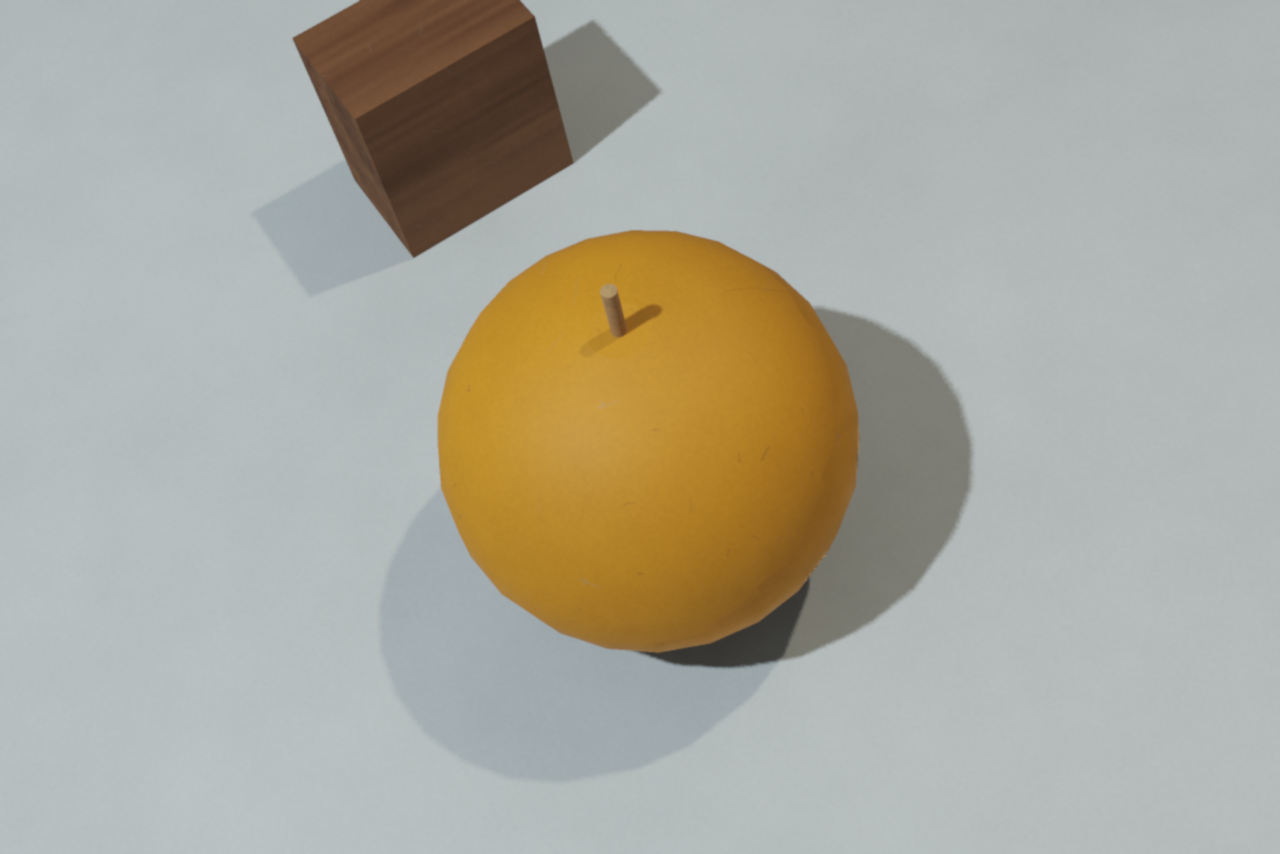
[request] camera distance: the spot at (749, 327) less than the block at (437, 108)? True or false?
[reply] true
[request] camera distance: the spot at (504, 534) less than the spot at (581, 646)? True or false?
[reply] true
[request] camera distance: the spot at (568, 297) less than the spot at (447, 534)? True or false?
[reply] true
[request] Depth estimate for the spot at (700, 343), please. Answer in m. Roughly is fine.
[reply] 0.25 meters, roughly.
